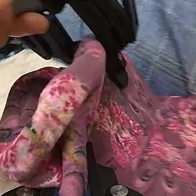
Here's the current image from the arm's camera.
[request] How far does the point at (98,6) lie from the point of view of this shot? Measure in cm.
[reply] Approximately 14.7 centimeters
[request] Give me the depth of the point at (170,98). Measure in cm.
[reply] Approximately 32.5 centimeters
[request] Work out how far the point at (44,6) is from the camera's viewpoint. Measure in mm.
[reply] Approximately 124 millimeters
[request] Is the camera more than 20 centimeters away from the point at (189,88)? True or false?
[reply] True
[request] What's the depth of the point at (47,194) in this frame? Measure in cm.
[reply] Approximately 8.9 centimeters
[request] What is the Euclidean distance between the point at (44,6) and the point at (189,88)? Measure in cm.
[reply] Approximately 26.2 centimeters
